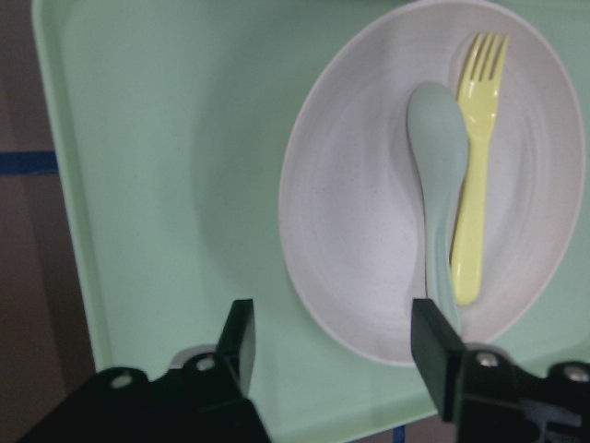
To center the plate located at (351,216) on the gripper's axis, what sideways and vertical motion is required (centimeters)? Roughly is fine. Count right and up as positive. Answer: 1, 2
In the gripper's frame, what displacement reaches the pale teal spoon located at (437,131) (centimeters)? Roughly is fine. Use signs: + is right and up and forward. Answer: 6, 7, 10
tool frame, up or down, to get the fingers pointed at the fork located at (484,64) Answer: up
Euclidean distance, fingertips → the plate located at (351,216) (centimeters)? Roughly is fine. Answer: 9
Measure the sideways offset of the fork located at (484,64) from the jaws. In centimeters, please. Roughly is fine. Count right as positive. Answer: 9
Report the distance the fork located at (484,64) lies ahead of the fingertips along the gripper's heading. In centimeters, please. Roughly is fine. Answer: 11
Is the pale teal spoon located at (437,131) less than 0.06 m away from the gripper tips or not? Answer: Nope.
